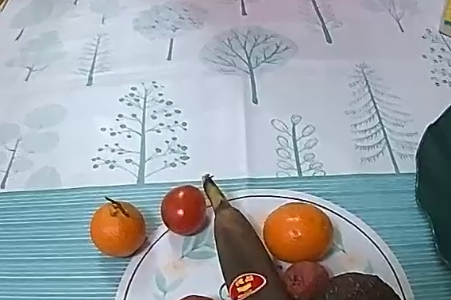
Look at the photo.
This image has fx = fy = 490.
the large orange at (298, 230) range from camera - 31 centimeters
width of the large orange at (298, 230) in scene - 5 centimeters
